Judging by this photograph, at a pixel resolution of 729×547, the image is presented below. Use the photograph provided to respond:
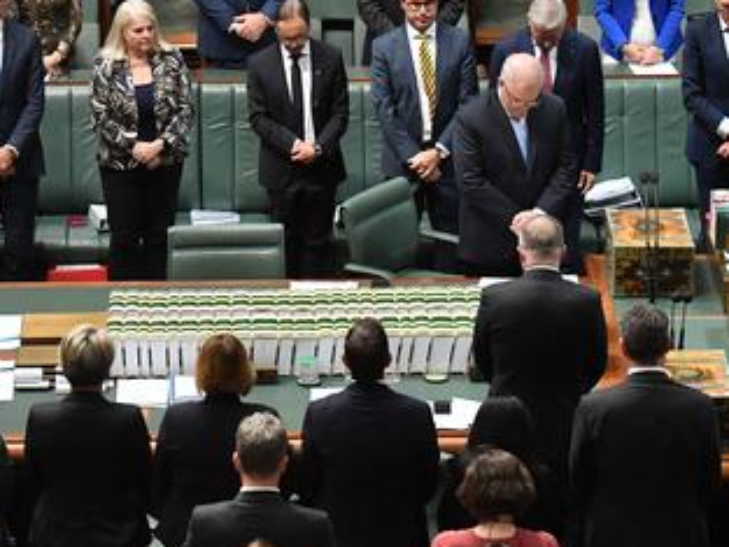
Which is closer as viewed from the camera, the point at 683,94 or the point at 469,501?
the point at 469,501

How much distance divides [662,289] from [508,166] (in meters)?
0.86

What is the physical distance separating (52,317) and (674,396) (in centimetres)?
300

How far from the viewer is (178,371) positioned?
11270 mm

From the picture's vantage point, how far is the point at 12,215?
13.3 metres

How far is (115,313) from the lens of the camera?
454 inches

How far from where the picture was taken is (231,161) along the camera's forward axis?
14.2 metres

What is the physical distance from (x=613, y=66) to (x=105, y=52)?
271 cm

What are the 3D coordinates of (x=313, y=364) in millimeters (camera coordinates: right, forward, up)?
(-185, 11339, -328)

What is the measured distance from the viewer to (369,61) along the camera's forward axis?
15.0 metres

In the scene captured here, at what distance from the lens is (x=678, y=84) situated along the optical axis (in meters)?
14.3

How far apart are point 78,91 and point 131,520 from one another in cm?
454

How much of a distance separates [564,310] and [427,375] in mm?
1073

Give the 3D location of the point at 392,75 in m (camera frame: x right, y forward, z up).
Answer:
(0.12, 13.29, 0.84)

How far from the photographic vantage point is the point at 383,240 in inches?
506

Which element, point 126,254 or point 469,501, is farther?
point 126,254

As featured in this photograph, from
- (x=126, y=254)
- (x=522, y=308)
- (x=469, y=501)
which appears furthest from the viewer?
(x=126, y=254)

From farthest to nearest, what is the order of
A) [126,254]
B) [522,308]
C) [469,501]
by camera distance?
[126,254]
[522,308]
[469,501]

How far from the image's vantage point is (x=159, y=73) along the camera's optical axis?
12.8 m

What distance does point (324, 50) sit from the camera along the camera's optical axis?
13180 millimetres

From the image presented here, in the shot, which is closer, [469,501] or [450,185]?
[469,501]

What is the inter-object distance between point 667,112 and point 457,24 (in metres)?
1.19

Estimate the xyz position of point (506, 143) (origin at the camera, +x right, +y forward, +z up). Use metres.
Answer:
(0.56, 12.45, 0.52)
